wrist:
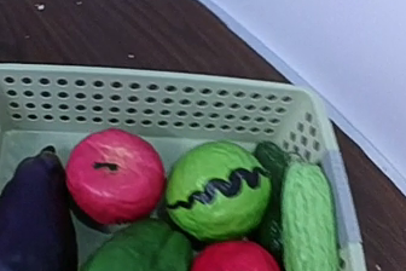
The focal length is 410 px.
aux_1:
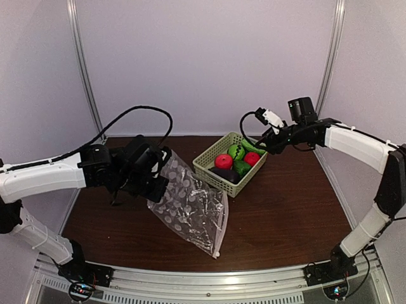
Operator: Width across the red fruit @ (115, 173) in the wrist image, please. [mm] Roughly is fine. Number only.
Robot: 71
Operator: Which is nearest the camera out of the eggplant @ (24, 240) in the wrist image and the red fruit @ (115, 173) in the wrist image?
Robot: eggplant
